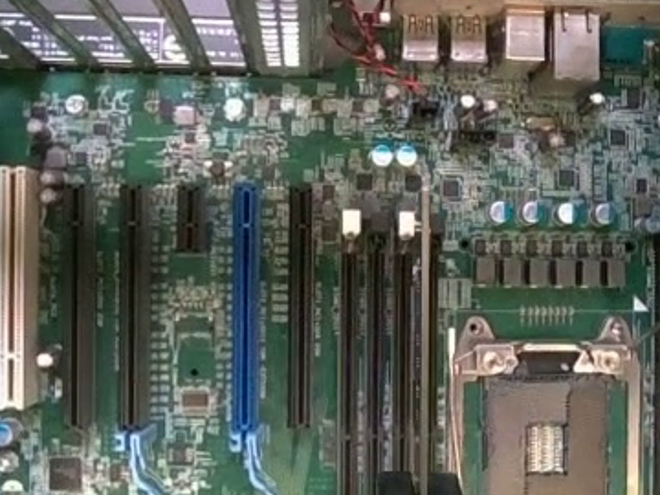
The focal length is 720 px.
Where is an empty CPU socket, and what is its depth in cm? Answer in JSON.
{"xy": [549, 451], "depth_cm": 28.1}
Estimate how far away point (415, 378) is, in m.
0.276
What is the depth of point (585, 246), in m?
0.283
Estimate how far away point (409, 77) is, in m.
0.277
